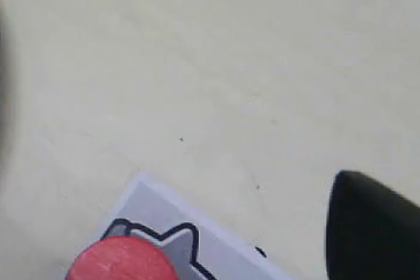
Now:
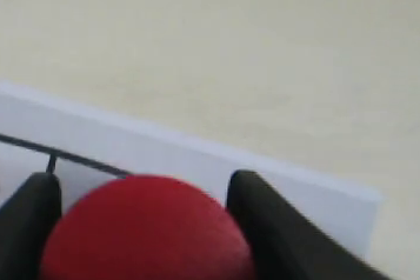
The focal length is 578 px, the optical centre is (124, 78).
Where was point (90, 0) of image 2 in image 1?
out of view
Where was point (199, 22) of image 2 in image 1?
out of view
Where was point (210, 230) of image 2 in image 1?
moved
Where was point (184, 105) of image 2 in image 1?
out of view
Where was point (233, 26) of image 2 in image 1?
out of view
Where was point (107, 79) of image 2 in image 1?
out of view
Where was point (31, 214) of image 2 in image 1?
on the gripper
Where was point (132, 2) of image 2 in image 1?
out of view
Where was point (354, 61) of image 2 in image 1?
out of view
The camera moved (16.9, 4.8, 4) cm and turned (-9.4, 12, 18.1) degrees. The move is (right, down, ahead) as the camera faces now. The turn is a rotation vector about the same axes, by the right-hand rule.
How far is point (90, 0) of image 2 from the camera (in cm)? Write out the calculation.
Match in image 1: out of view, so can't triangulate
Estimated depth ≈ 19.8 cm
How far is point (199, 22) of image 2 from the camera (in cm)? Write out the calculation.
Match in image 1: out of view, so can't triangulate
Estimated depth ≈ 19.8 cm
